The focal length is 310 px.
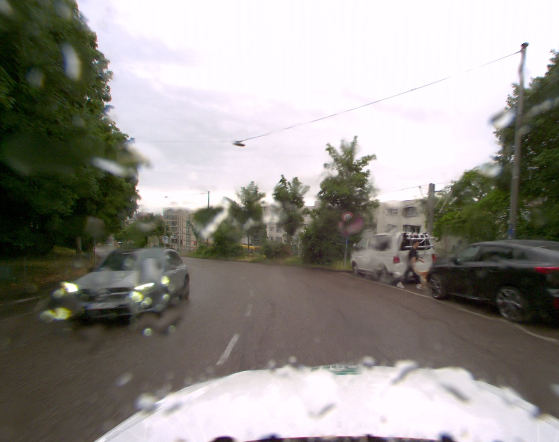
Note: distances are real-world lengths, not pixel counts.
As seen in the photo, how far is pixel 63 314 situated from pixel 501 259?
10.9 meters

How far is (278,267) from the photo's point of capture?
22783 mm

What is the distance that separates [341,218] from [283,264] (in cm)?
804

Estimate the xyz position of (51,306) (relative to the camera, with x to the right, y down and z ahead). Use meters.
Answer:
(-6.83, 2.63, 10.66)

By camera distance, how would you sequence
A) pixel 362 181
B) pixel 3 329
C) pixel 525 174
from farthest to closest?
1. pixel 525 174
2. pixel 362 181
3. pixel 3 329

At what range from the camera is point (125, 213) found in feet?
92.2

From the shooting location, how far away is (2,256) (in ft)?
79.6

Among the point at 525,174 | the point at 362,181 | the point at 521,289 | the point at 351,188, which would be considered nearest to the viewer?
the point at 521,289

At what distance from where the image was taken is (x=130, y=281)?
7.65 meters

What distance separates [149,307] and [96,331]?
1.08 metres

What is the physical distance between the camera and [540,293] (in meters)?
4.58

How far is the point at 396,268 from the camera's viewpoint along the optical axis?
1067 centimetres

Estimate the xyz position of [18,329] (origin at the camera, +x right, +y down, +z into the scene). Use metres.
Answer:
(-5.39, 2.31, 7.42)

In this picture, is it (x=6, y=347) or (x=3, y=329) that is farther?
(x=3, y=329)

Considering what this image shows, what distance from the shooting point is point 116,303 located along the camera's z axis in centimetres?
745

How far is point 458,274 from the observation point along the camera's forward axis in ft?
22.3

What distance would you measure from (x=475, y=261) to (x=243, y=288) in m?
8.35

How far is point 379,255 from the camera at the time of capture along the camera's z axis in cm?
1182

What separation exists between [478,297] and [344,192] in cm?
1075

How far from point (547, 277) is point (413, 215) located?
4590 centimetres

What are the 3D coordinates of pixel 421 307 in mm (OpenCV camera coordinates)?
(3458, 2067, 6881)

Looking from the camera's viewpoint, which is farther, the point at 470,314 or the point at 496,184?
the point at 496,184

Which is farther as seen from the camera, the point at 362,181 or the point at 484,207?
the point at 484,207
